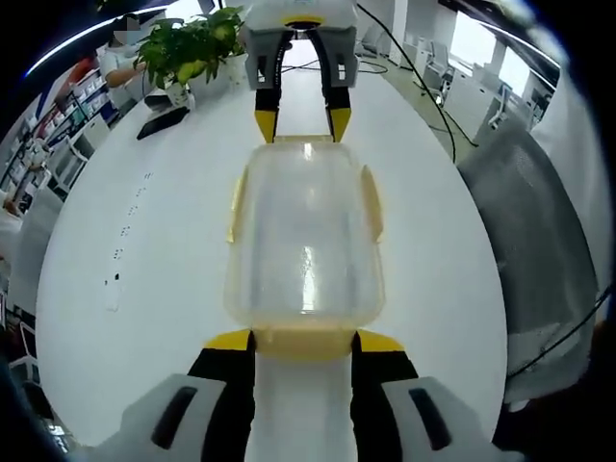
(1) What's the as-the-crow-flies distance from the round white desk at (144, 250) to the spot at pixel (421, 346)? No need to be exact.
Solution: 37 cm
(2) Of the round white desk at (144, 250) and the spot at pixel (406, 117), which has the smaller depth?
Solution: the round white desk at (144, 250)
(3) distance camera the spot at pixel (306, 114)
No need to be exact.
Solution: 36 cm
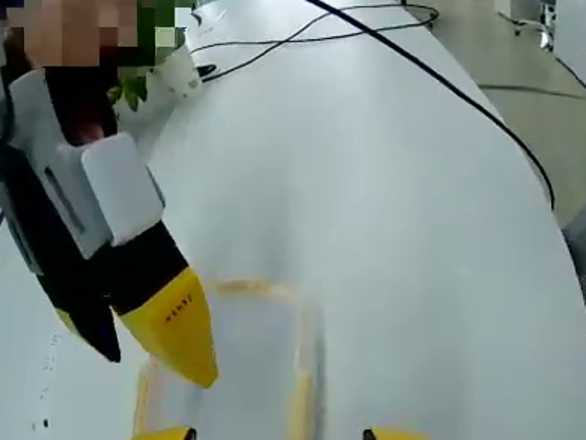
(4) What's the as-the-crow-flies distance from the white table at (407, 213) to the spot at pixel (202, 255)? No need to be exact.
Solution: 21 cm
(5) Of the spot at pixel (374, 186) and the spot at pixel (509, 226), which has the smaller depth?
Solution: the spot at pixel (509, 226)
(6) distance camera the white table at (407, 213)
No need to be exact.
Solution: 28 cm
